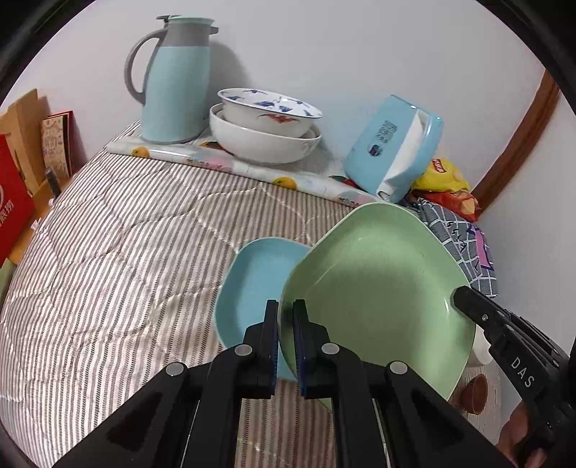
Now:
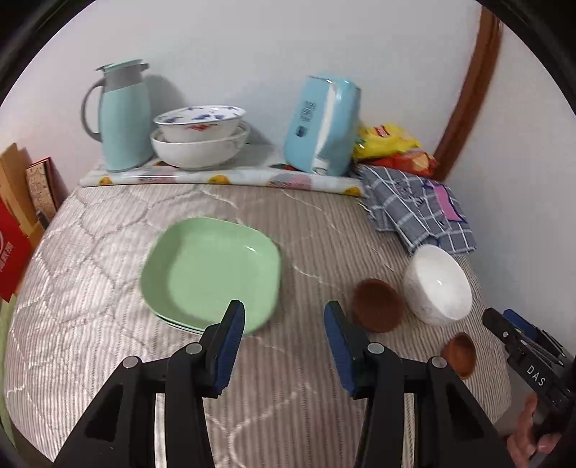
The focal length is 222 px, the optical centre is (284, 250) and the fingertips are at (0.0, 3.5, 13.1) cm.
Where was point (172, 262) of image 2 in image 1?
[241, 283]
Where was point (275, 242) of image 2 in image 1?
[341, 269]
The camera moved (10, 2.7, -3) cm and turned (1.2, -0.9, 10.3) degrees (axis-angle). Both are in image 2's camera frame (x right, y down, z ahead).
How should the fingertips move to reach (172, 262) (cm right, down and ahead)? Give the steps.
Match in image 1: (241, 283)
Lens distortion: too large to triangulate
Estimated depth ≈ 23.7 cm
Right of the camera ≈ -13.1 cm
Down from the camera ≈ 1.5 cm
Offset = (right, down, depth) − fingertips = (-13.1, 1.5, 23.7) − (0.0, 3.5, 13.1) = (-13.1, -2.0, 10.6) cm
Between the fingers? no
